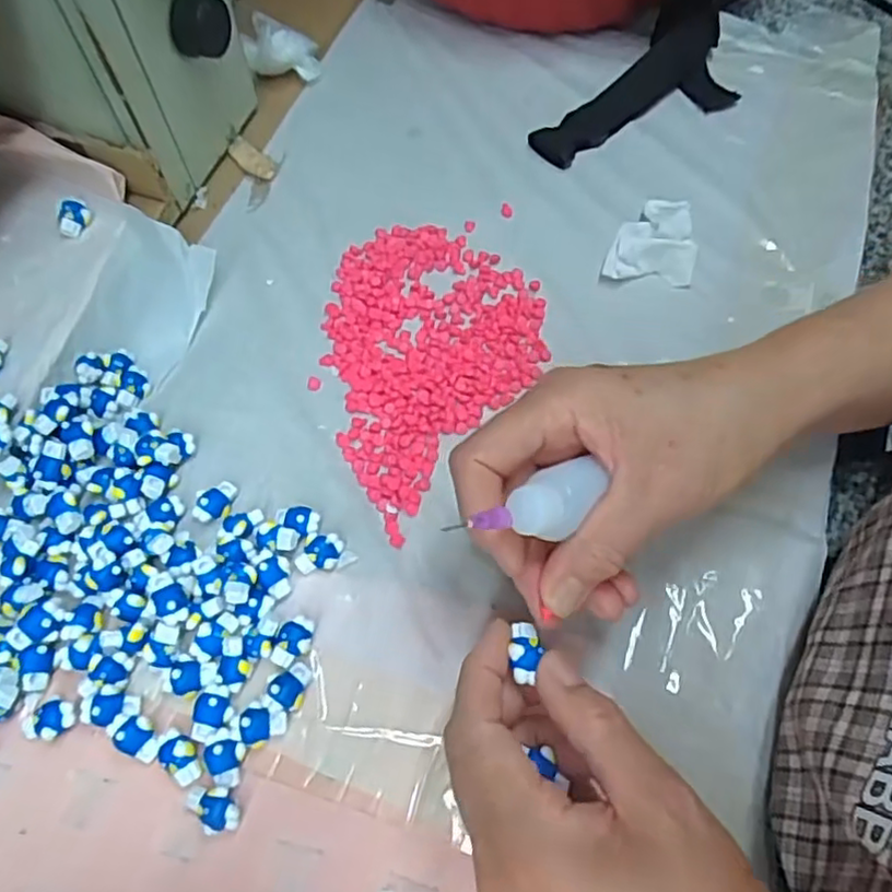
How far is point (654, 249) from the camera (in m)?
0.372
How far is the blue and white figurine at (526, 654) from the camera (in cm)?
24.8
